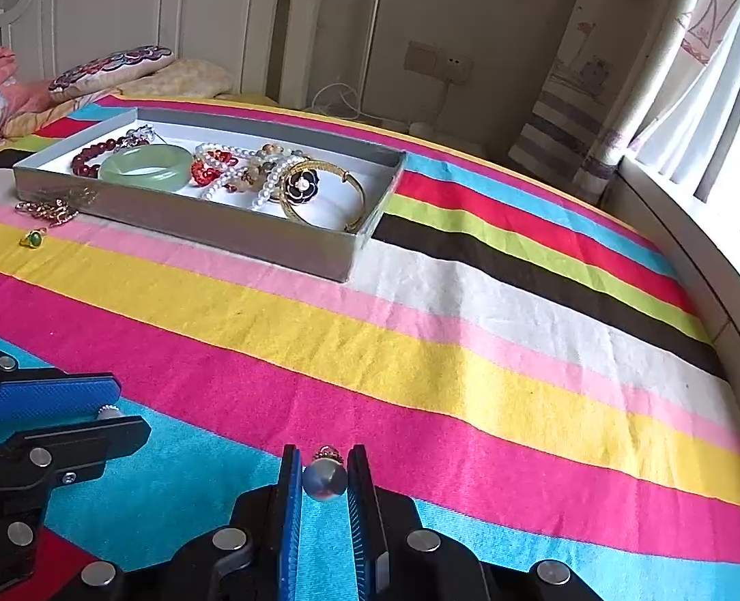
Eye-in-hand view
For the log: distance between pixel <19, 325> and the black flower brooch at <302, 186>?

Just about 0.203 m.

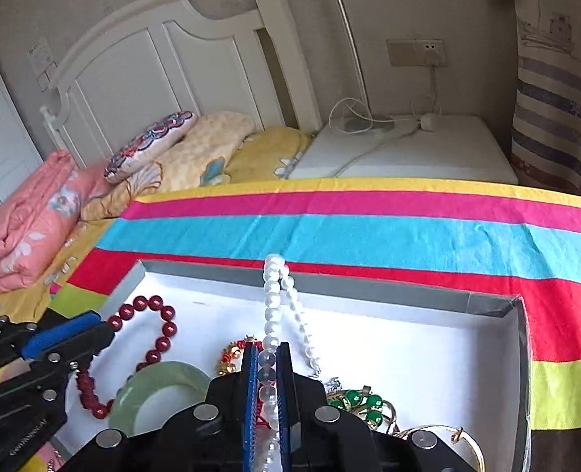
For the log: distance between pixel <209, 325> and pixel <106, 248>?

Just about 0.250 m.

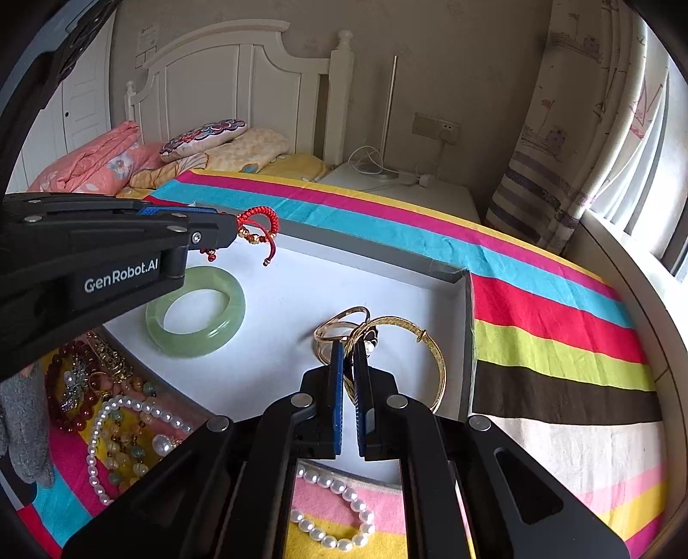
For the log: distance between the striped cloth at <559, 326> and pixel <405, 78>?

Just about 0.966 m.

